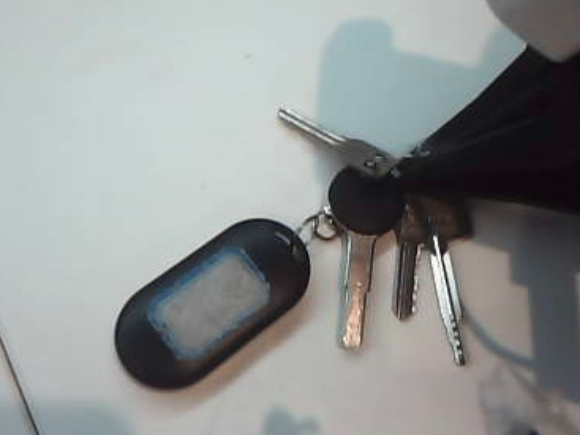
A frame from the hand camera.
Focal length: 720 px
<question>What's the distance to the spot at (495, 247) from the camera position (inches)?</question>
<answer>The camera is 10 inches from the spot at (495, 247).</answer>
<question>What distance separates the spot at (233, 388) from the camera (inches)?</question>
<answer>Its depth is about 9 inches.</answer>
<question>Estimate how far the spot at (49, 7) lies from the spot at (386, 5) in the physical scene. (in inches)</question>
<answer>Approximately 5 inches.</answer>
